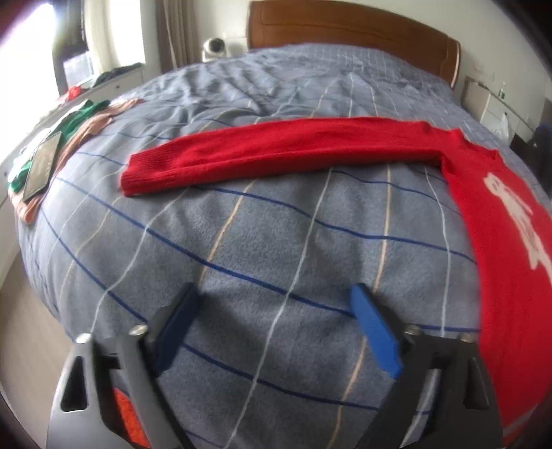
Prompt: Pixel (363,215) is how far from the camera, in cm? Tell me briefly.
Response: The distance from the camera to pixel (363,215) is 13.3 centimeters.

Prompt: Pixel (274,209) is how far from the camera, in cm? Tell me briefly.
Response: The distance from the camera to pixel (274,209) is 13.6 centimeters.

Prompt: Pixel (170,153) is how far from the camera, in cm? Tell me briefly.
Response: The distance from the camera to pixel (170,153) is 17.2 centimeters.

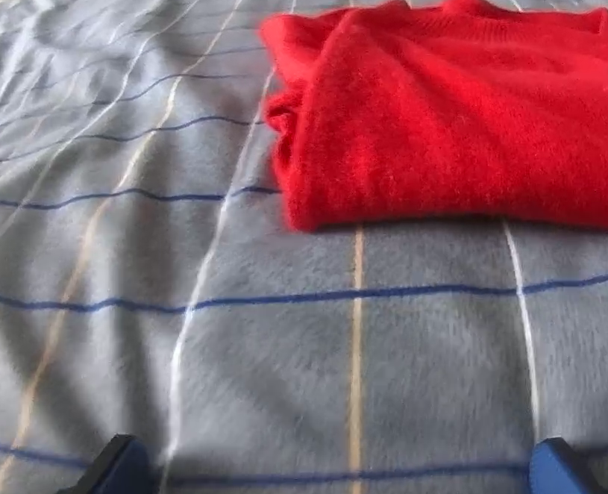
Prompt: Pixel (395,95) is how far from the camera, in cm? Tell me briefly.
Response: The distance from the camera to pixel (395,95) is 16.0 centimeters.

Prompt: Pixel (459,163) is how far from the camera, in cm? Tell me briefly.
Response: The distance from the camera to pixel (459,163) is 14.0 centimeters.

Prompt: Pixel (53,213) is how far from the camera, in cm? Tell me briefly.
Response: The distance from the camera to pixel (53,213) is 16.8 centimeters.

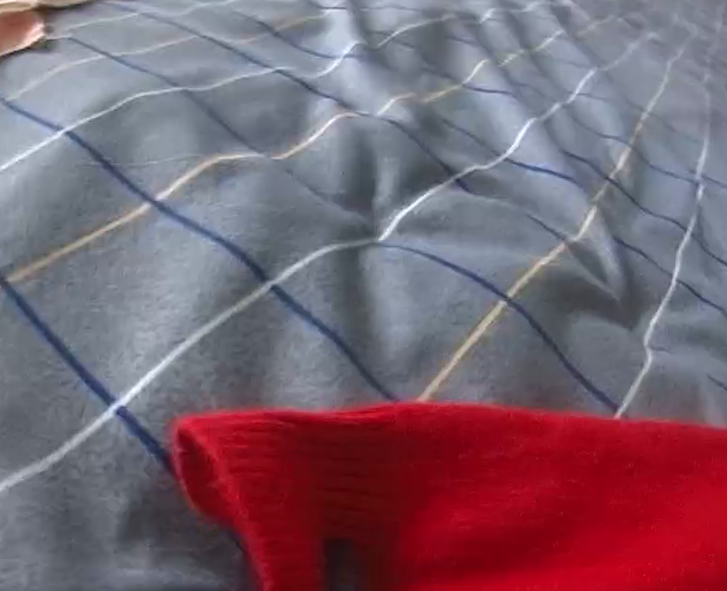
Prompt: Pixel (521,407) is how far from the camera, in cm? Tell me briefly.
Response: The distance from the camera to pixel (521,407) is 15.3 centimeters.

Prompt: Pixel (202,488) is how far from the camera, in cm? Tell me briefly.
Response: The distance from the camera to pixel (202,488) is 10.9 centimeters.

Prompt: Pixel (190,584) is how far from the camera, in cm? Tell me briefly.
Response: The distance from the camera to pixel (190,584) is 9.9 centimeters.

